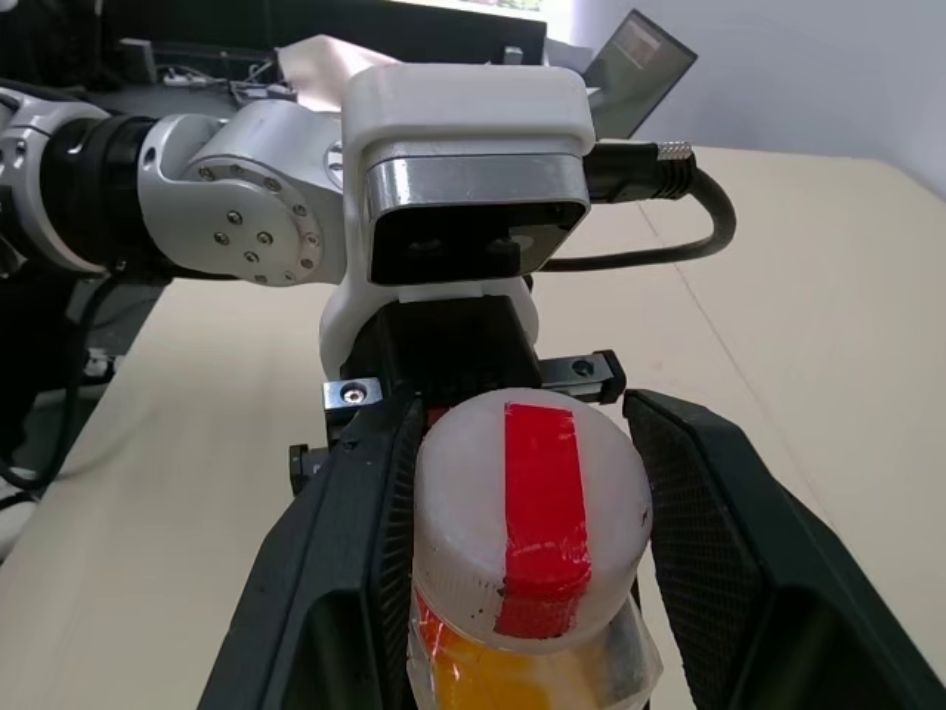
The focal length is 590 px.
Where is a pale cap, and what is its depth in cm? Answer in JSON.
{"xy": [529, 503], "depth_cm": 7.9}
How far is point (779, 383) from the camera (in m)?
0.386
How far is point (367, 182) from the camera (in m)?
0.100
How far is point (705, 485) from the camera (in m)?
0.070
